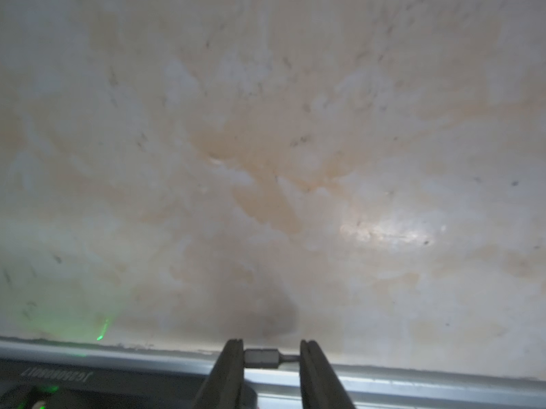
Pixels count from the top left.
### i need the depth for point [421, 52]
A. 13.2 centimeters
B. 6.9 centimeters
B

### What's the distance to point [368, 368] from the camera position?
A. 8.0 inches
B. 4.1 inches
B

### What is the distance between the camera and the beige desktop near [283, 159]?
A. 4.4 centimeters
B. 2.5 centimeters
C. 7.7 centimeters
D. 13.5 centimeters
C

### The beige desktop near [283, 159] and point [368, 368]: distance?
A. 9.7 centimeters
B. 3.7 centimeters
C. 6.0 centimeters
A

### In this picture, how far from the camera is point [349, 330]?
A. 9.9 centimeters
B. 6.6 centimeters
A

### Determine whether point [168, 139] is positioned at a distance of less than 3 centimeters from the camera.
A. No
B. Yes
A

